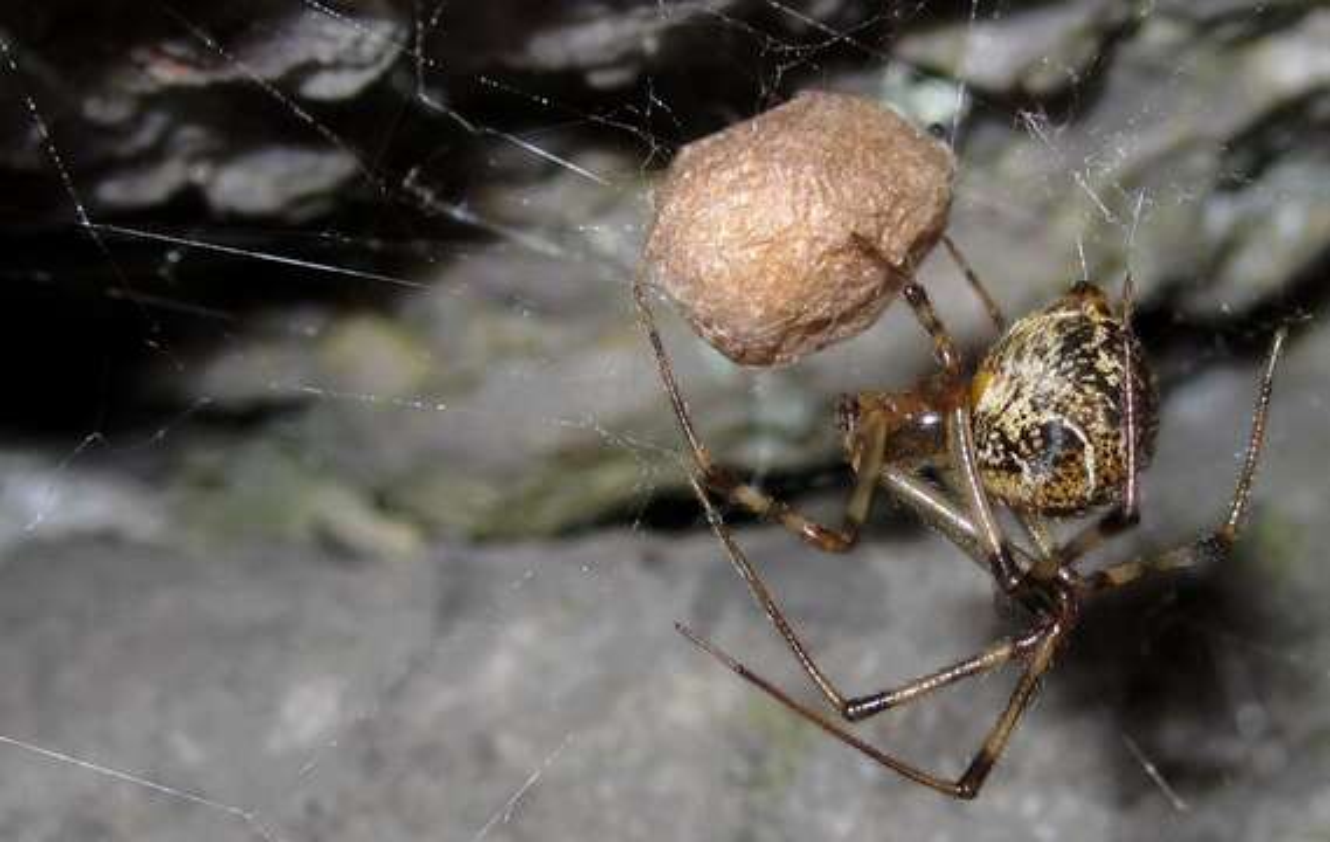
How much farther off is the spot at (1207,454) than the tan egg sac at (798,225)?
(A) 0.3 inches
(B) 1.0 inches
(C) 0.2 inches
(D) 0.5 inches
(B) 1.0 inches
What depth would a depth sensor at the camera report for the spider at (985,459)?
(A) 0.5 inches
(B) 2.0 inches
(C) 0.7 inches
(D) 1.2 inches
(B) 2.0 inches
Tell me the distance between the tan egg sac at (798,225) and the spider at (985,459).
0.3 inches
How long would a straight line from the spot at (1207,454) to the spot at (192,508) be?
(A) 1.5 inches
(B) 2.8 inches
(A) 1.5 inches
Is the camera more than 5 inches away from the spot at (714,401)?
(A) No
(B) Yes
(A) No
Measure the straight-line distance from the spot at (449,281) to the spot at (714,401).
0.4 inches
